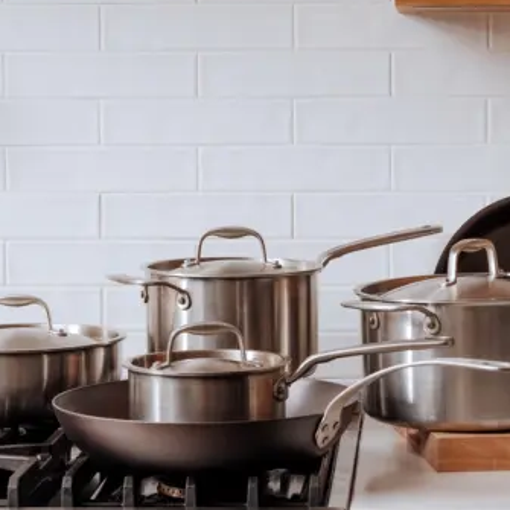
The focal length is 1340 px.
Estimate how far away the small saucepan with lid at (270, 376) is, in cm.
158.3
